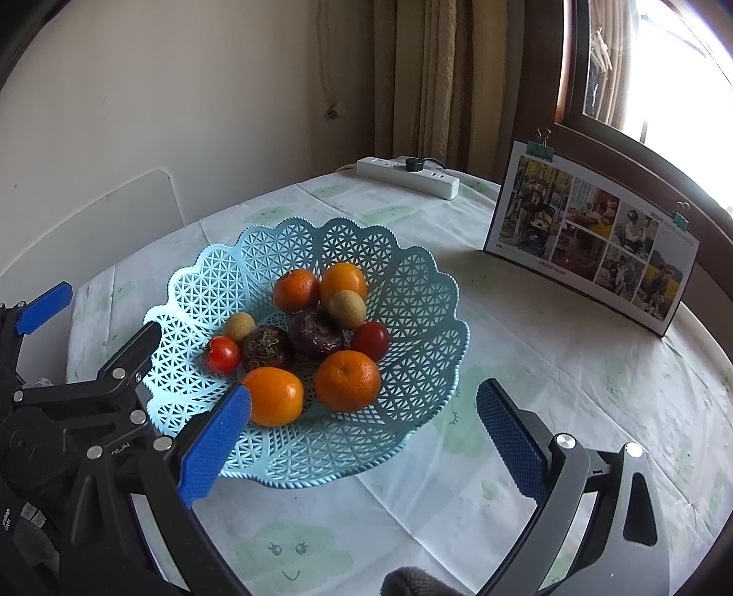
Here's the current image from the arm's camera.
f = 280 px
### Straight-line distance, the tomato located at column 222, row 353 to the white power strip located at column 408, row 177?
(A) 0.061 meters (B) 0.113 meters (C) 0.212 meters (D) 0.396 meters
D

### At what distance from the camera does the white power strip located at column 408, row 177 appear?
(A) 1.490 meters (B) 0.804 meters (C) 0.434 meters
C

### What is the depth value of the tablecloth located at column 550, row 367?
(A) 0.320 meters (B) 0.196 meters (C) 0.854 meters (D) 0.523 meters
B

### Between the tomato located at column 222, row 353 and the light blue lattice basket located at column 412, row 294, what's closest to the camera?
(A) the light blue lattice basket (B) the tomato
B

